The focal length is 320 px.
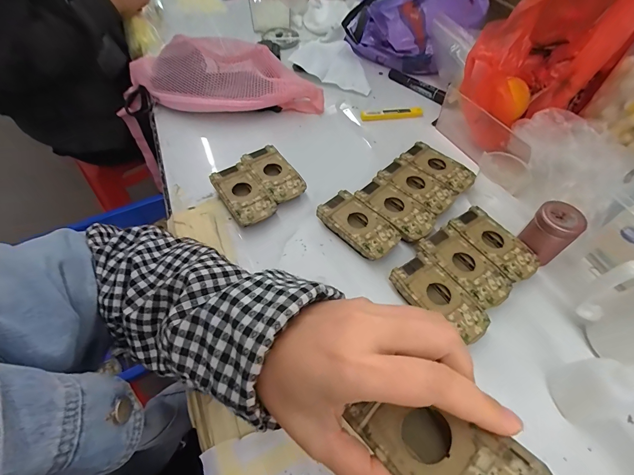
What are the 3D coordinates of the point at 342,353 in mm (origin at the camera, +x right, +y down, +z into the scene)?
(12, 55, 152)

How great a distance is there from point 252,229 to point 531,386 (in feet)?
1.102

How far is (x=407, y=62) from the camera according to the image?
0.604 m

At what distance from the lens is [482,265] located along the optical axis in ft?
1.134

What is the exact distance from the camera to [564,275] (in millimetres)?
368

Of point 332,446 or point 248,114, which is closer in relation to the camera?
point 332,446

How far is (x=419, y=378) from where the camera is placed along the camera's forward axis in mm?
140

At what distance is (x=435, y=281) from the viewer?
13.17 inches

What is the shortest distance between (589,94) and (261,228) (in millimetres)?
451

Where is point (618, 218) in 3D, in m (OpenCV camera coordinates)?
(0.317, -0.020, 0.341)

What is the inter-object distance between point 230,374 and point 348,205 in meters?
0.257

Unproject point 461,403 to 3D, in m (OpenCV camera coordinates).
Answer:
(0.062, 0.072, 0.140)

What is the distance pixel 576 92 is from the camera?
40.5 centimetres

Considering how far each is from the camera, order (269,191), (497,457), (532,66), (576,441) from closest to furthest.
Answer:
1. (497,457)
2. (576,441)
3. (269,191)
4. (532,66)

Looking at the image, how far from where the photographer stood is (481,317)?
1.029ft

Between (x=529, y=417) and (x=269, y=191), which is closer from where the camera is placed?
(x=529, y=417)

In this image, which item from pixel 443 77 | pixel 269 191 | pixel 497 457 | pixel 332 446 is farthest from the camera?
pixel 443 77

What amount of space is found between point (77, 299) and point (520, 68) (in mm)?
580

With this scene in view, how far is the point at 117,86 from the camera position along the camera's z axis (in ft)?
2.241

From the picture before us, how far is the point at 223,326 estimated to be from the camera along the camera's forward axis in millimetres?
185

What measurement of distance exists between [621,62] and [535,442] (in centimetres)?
43.2

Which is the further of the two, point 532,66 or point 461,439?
point 532,66

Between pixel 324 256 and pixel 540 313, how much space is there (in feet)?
0.775
